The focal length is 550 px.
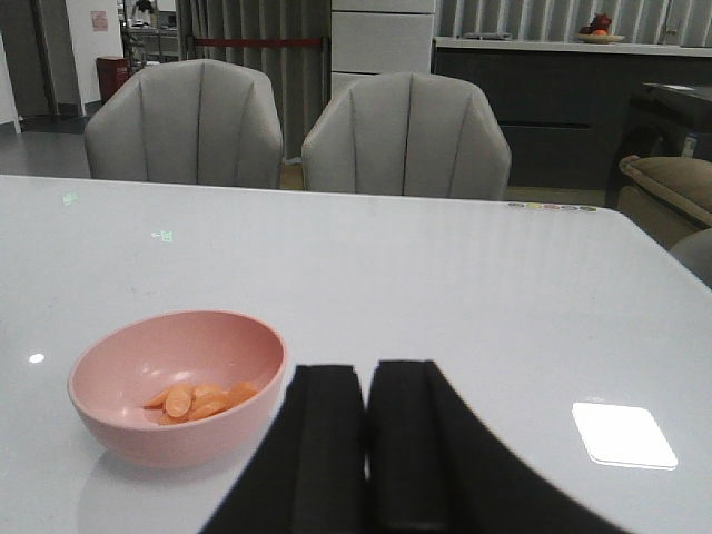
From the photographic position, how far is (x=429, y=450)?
96 millimetres

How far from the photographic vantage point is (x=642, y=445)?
1.268 feet

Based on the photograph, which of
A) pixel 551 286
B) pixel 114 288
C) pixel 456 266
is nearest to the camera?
pixel 114 288

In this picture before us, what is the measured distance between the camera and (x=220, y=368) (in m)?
0.418

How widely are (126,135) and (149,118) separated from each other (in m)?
0.073

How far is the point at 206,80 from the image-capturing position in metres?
1.399

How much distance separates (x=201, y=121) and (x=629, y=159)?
3.962ft

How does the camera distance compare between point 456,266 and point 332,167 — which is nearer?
point 456,266

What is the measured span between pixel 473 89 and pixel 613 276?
774 millimetres

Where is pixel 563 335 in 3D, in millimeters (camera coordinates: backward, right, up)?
(-522, 200, -77)

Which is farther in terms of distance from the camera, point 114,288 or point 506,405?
point 114,288

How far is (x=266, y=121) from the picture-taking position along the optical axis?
51.61 inches

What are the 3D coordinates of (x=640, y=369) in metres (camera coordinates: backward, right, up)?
(-0.474, 0.246, -0.099)

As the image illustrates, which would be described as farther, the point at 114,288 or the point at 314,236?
the point at 314,236

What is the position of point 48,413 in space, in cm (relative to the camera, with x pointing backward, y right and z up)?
(-39.7, -21.8, -11.4)

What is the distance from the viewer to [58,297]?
558mm

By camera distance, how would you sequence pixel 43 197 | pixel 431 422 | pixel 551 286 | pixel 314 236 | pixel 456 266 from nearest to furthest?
pixel 431 422, pixel 551 286, pixel 456 266, pixel 314 236, pixel 43 197

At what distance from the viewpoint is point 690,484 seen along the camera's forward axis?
35.4cm

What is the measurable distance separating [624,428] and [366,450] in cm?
37.3

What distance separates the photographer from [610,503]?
0.338 m

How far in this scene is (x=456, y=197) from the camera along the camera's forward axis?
1.295 m

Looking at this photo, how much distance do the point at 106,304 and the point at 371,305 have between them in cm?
26.4

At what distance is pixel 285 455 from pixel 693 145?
1.861m
